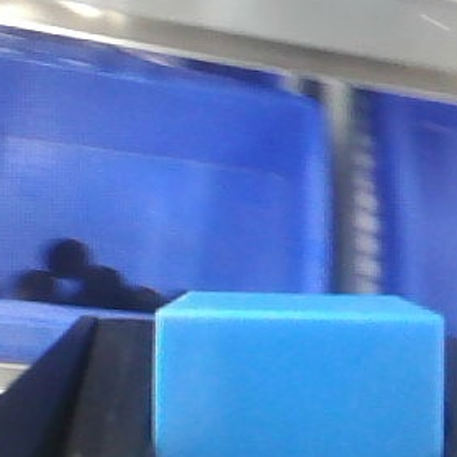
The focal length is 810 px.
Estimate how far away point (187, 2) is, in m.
0.567
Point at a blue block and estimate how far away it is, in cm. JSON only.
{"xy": [300, 402], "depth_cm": 9.9}
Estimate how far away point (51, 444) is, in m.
0.090
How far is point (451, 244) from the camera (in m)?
1.194
